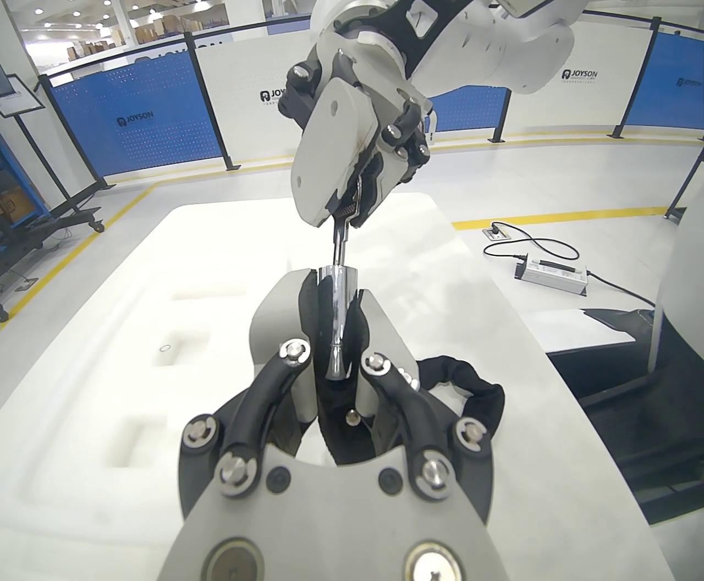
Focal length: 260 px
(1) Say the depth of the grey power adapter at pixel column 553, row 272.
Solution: 1.091 m.
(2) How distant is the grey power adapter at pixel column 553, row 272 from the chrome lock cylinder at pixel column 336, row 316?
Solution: 1.354 m.
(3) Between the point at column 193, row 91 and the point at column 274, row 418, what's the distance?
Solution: 3.288 m.
